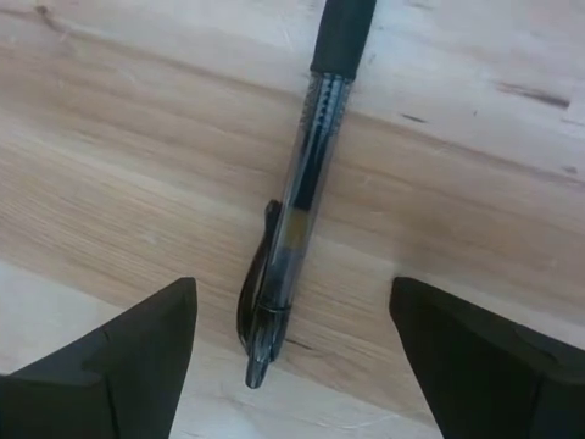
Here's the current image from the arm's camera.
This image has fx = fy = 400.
1. The surface at <480, 388> or the black pen @ <295, 220>, farther from camera? Reply in plain English.
The more distant is the black pen @ <295, 220>.
2. Distance of the surface at <162, 93> from the lens, in mm? Reply in plain English.
Estimated at 98 mm.
3. Say the depth of the surface at <107, 118>. (in mm) Reply in plain English.
Around 101 mm.
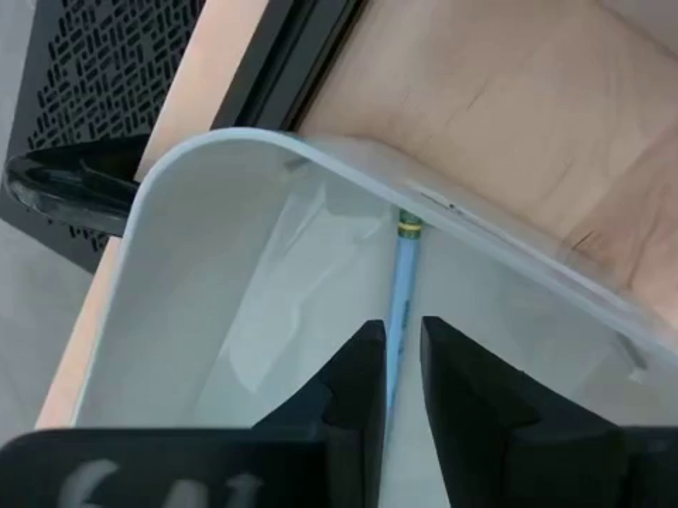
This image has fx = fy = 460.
4. Distance of the teal pencil @ <403, 302> from the lens, in mm? Reply in plain English.
Estimated at 162 mm.
5. Say the depth of the surface at <612, 213>. (in mm) Reply in plain English.
Around 140 mm.
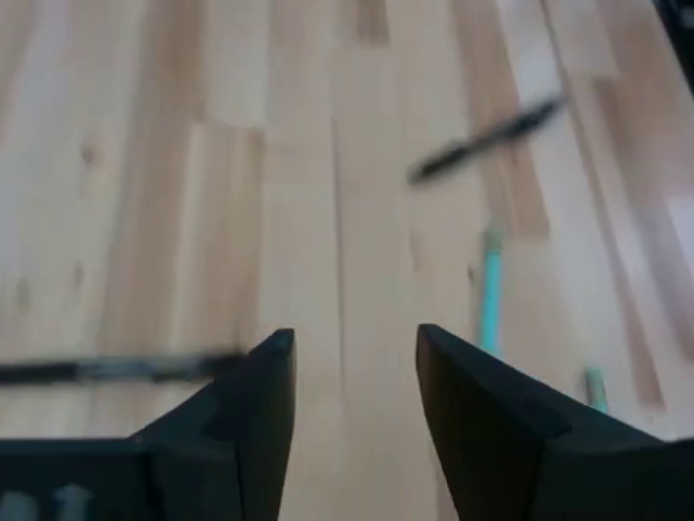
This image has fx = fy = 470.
6. Distance of the surface at <680, 303> from the lens, in mm? Reply in plain English.
Estimated at 293 mm.
7. Say the depth of the black pen @ <91, 371>. (in mm) Reply in plain English.
Around 215 mm.
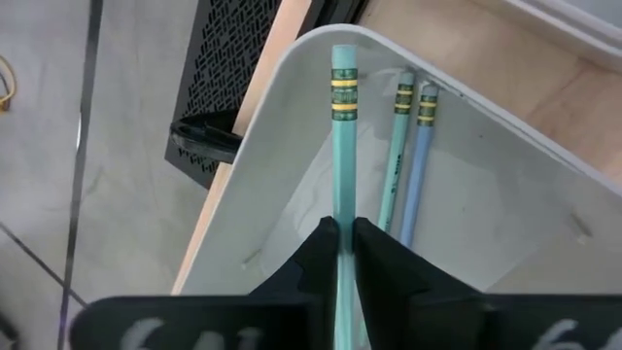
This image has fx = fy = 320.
8. Distance of the teal pencil @ <342, 146> from the lens, in mm? Reply in plain English.
Estimated at 96 mm.
9. Say the depth of the surface at <63, 201>. (in mm) Reply in plain English.
Around 1963 mm.
